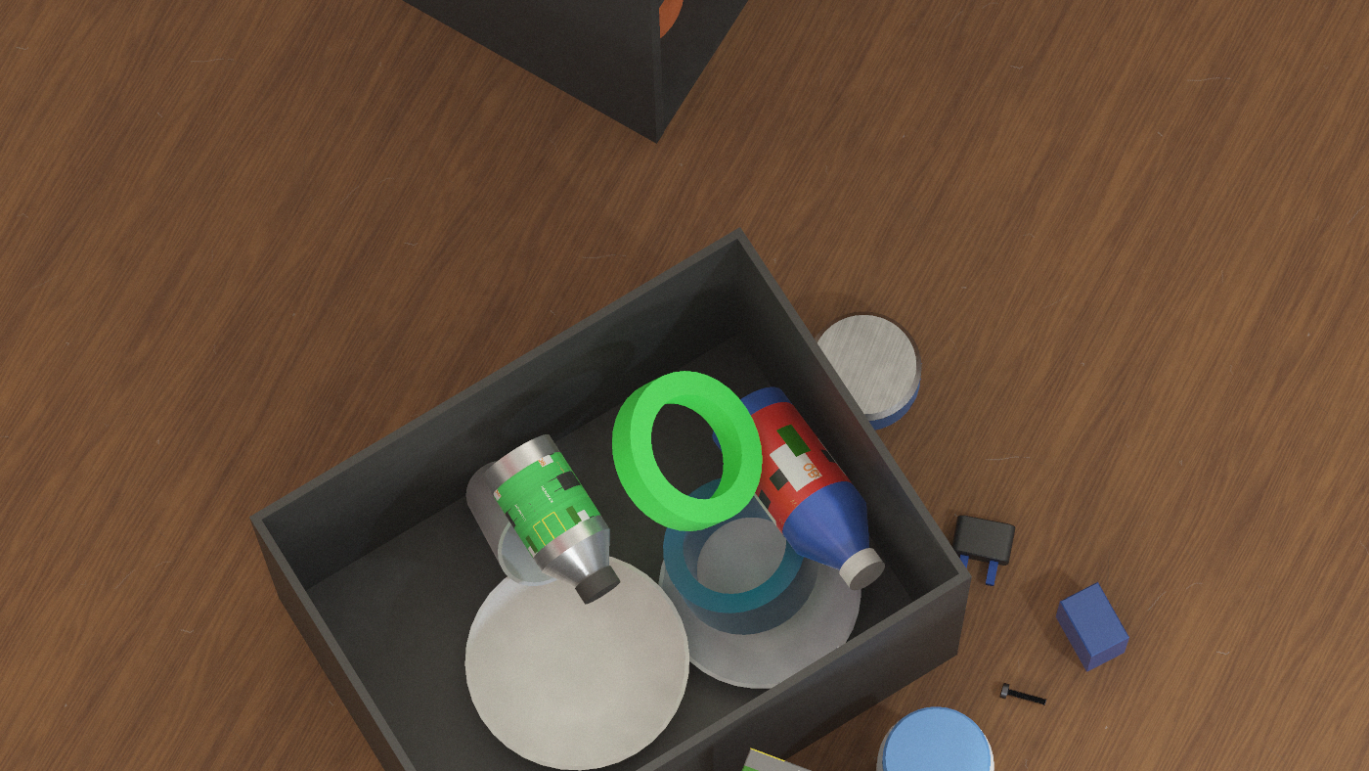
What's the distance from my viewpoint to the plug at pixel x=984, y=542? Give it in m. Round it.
3.4m.
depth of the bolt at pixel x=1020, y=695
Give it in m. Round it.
3.4m.
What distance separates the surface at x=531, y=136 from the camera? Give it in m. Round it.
3.5m.
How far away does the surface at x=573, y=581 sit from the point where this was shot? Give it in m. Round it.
3.3m.
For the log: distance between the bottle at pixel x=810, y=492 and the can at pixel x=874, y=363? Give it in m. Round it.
0.2m.
